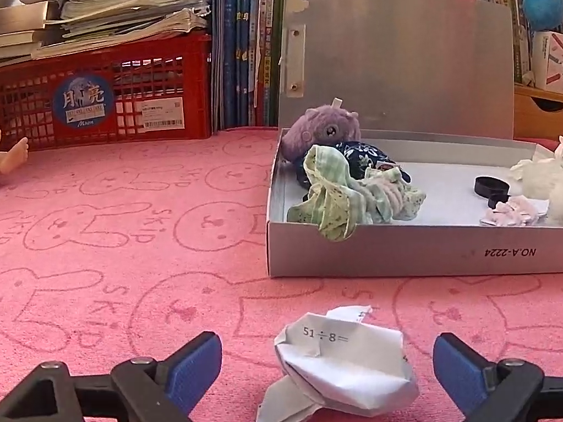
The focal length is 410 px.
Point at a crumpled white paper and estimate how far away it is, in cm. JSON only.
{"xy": [345, 363], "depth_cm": 13.6}
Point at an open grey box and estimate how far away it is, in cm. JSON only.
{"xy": [461, 250], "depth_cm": 23.2}
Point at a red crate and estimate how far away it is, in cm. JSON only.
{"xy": [98, 90], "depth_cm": 47.0}
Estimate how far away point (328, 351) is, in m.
0.139
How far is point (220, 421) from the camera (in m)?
0.146
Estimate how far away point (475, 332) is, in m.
0.198
